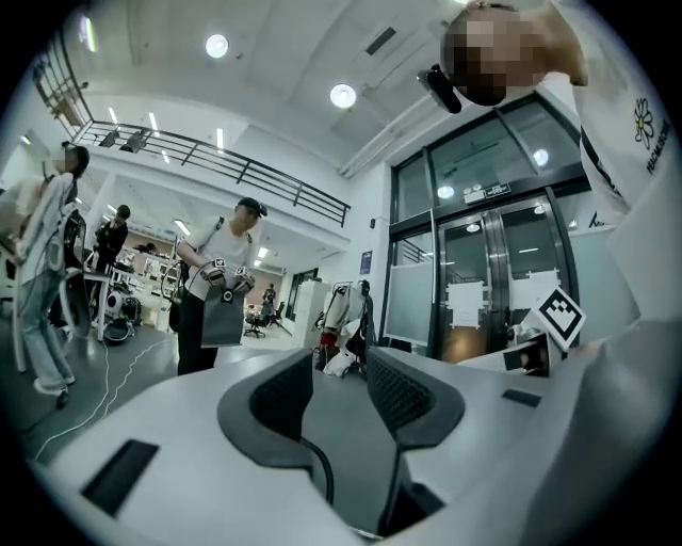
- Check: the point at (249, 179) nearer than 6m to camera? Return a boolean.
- True
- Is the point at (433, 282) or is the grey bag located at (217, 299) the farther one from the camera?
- The point at (433, 282)
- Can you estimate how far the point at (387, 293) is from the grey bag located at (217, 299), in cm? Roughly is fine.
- 265cm
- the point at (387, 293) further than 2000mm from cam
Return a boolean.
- True
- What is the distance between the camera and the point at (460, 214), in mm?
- 2012mm
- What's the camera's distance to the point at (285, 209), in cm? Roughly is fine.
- 309cm
